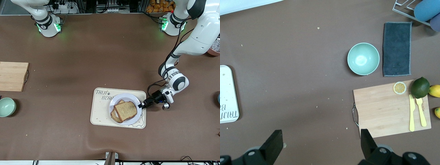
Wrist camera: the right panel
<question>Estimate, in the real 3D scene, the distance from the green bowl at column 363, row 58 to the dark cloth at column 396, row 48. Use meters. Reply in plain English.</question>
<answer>The green bowl at column 363, row 58 and the dark cloth at column 396, row 48 sit about 0.156 m from each other.</answer>
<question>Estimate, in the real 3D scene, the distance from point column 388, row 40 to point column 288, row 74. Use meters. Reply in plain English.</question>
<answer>Point column 388, row 40 and point column 288, row 74 sit about 0.476 m from each other.</answer>
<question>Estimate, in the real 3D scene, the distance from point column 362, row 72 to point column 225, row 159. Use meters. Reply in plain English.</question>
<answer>Point column 362, row 72 and point column 225, row 159 sit about 0.531 m from each other.</answer>
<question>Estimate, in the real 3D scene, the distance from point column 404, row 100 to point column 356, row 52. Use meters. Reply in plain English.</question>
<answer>Point column 404, row 100 and point column 356, row 52 sit about 0.307 m from each other.</answer>
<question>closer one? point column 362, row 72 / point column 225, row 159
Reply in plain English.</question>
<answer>From the camera's viewpoint, the closer of point column 362, row 72 and point column 225, row 159 is point column 225, row 159.</answer>
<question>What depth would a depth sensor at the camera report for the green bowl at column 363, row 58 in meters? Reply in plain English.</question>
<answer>The camera sees the green bowl at column 363, row 58 at a depth of 0.585 m.</answer>
